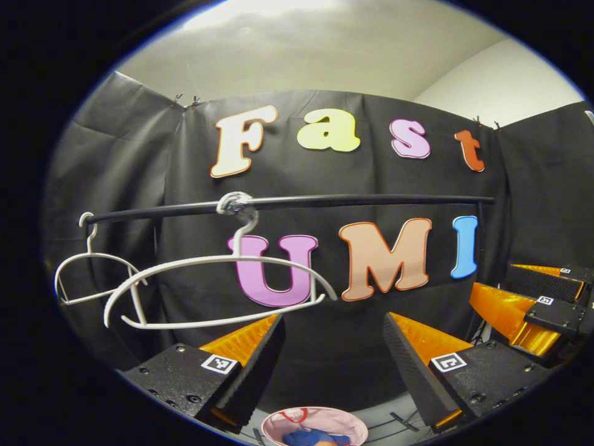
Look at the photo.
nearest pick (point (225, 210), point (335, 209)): point (225, 210)
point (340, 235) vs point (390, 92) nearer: point (340, 235)
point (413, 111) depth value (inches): 28.5
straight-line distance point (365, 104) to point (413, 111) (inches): 10.2
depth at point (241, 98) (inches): 33.0
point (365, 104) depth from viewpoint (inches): 29.3
